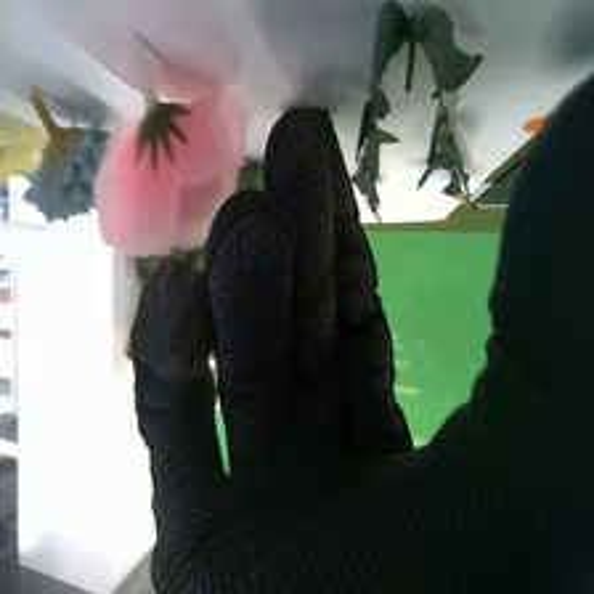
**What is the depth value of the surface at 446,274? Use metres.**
1.09

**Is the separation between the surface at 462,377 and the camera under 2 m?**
yes

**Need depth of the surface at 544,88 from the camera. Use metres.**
0.10

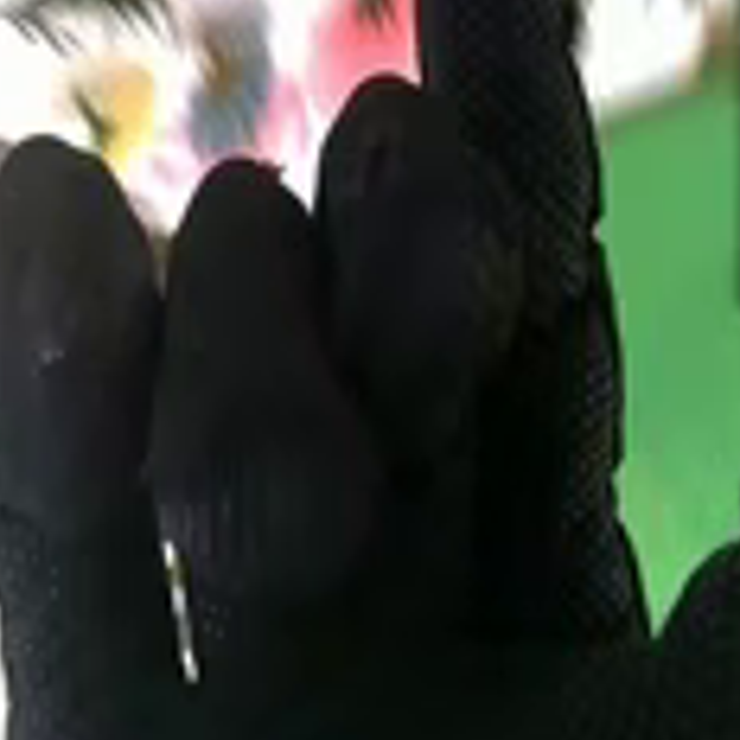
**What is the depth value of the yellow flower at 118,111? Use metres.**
0.27

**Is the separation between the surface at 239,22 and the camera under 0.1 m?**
no

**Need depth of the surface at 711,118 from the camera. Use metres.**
1.19

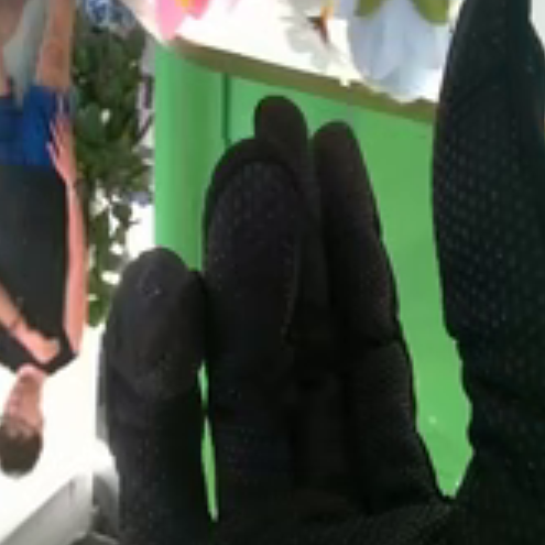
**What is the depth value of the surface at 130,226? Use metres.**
3.04

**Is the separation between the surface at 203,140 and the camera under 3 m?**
yes

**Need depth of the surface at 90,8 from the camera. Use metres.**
2.64

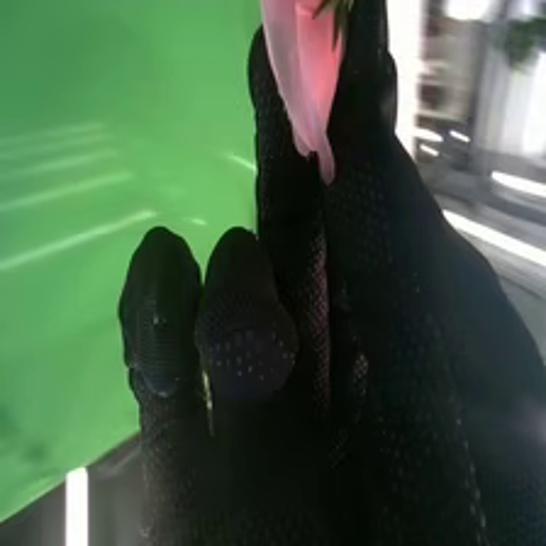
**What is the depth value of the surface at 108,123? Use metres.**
0.97

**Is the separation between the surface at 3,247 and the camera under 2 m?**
yes

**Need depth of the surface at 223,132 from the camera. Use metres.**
1.17

